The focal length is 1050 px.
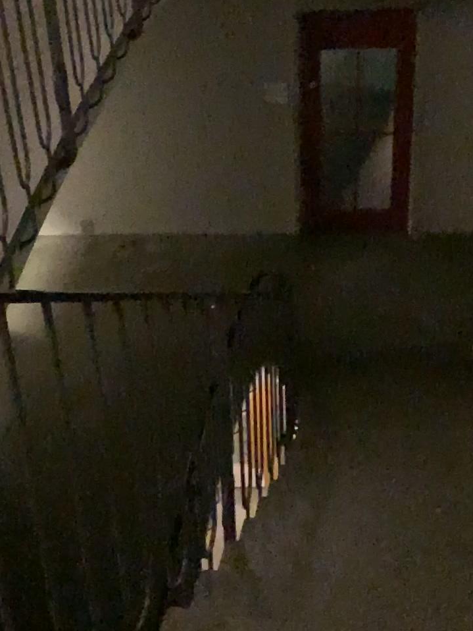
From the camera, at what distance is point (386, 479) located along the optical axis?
165 inches

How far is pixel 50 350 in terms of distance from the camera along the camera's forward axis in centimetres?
214

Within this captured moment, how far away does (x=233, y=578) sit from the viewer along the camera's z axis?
281cm

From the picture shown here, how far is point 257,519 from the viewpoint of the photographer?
3.49m

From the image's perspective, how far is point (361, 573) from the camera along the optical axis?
115 inches
